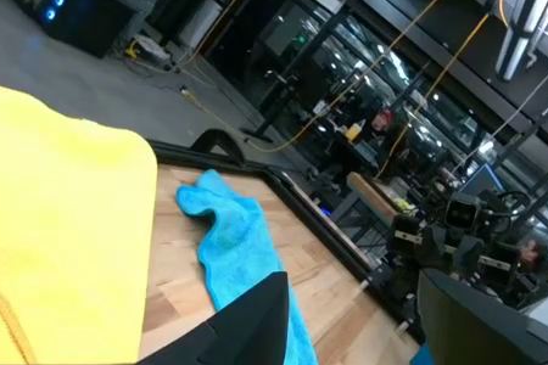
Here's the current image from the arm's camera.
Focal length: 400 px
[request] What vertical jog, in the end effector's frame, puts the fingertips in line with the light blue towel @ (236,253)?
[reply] 14.9 cm down
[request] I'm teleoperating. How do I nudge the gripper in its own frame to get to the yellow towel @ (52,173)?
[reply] 24.8 cm left, then 2.6 cm down, then 24.9 cm forward
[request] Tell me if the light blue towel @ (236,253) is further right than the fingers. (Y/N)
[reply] N
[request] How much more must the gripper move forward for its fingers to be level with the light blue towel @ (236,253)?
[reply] 34.4 cm
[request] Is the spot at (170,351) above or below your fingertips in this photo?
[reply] below
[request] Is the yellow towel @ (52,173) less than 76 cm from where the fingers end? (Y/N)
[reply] Y
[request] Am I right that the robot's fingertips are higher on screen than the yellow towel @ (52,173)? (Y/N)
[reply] N
